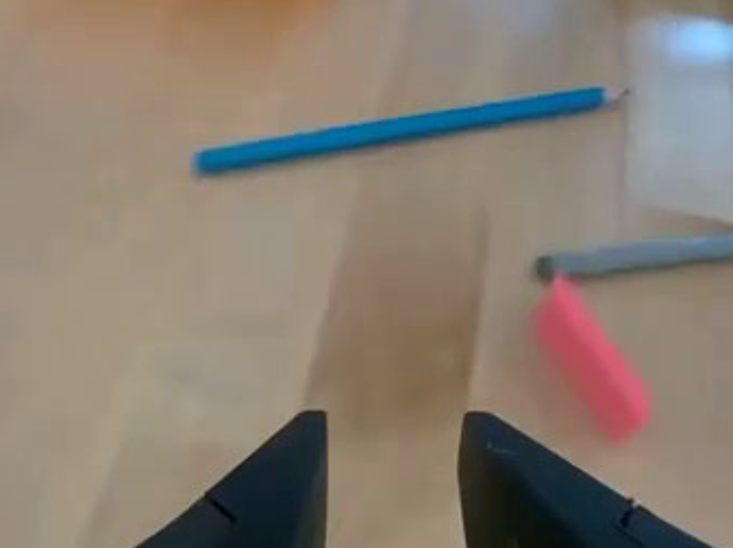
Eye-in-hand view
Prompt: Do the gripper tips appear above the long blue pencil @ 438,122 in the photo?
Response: No

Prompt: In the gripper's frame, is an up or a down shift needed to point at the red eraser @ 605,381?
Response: Down

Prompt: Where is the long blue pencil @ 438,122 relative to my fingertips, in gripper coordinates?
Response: 27 mm to the right, 37 mm up and 169 mm forward

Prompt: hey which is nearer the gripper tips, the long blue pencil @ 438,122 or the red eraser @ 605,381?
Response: The red eraser

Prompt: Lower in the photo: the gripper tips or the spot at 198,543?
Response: The spot at 198,543

